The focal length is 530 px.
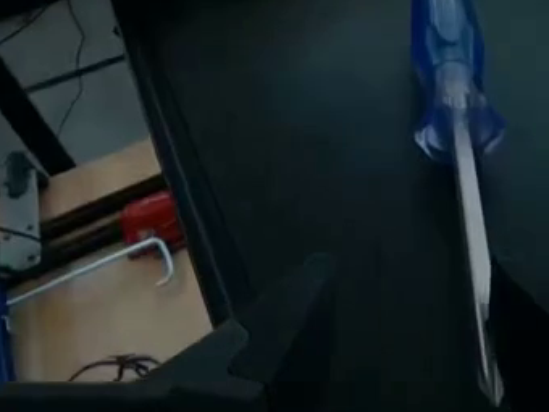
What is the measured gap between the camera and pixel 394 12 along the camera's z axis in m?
0.23

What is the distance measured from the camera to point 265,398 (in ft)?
0.20

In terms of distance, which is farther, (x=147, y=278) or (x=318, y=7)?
(x=147, y=278)

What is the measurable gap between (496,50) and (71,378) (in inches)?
22.00

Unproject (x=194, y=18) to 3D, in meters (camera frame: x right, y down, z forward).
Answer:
(-0.038, -0.090, 0.256)

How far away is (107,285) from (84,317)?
0.04 m

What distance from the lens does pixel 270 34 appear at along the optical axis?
236 millimetres

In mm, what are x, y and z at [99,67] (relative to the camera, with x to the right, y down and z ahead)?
(-817, -662, 2604)

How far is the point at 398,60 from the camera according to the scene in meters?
0.21

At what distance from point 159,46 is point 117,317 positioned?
18.06 inches

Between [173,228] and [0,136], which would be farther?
[0,136]

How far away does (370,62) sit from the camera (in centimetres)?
20.9

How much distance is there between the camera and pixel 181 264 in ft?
2.18

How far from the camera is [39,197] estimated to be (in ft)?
2.65

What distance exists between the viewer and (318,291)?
0.288 ft

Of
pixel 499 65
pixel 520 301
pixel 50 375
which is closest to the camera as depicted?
pixel 520 301

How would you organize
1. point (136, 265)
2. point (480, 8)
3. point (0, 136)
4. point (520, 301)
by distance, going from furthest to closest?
1. point (0, 136)
2. point (136, 265)
3. point (480, 8)
4. point (520, 301)

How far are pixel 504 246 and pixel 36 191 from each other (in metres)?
0.76

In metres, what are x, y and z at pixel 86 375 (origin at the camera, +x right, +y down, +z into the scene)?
(-0.196, 0.179, 0.599)

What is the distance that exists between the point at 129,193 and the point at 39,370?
0.25 metres

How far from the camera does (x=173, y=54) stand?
0.782 ft

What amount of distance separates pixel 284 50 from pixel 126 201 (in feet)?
1.86

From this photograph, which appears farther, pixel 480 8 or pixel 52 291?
pixel 52 291
